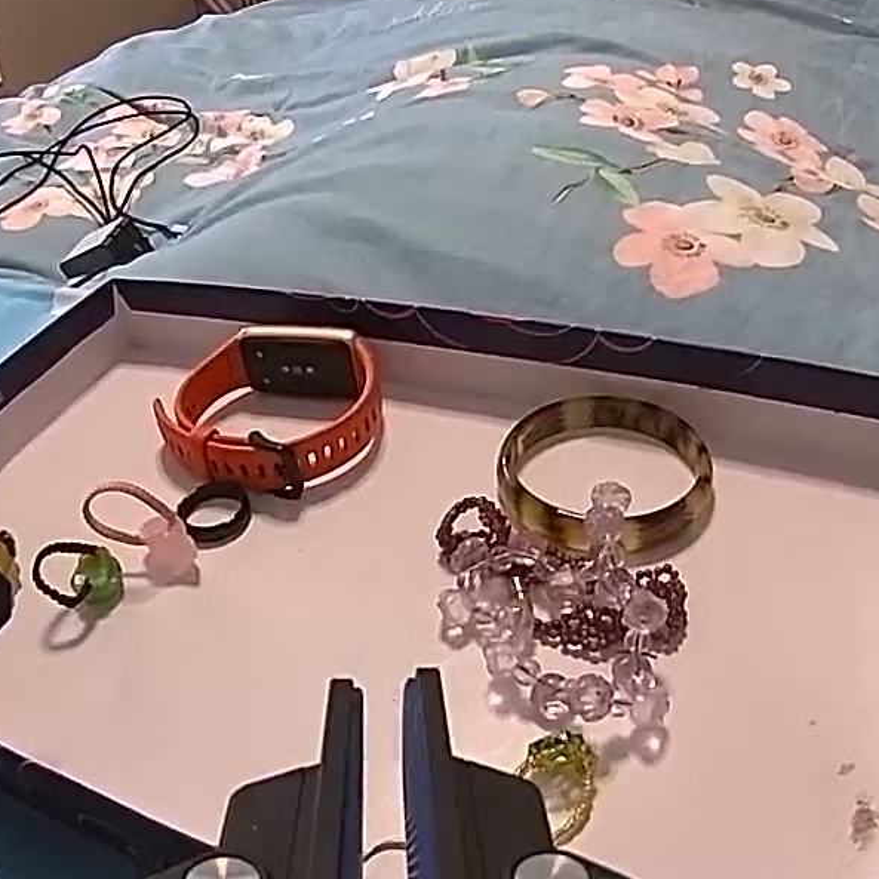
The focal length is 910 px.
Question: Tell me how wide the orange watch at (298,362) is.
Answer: 6.9 cm

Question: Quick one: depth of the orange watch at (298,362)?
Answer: 29.8 cm

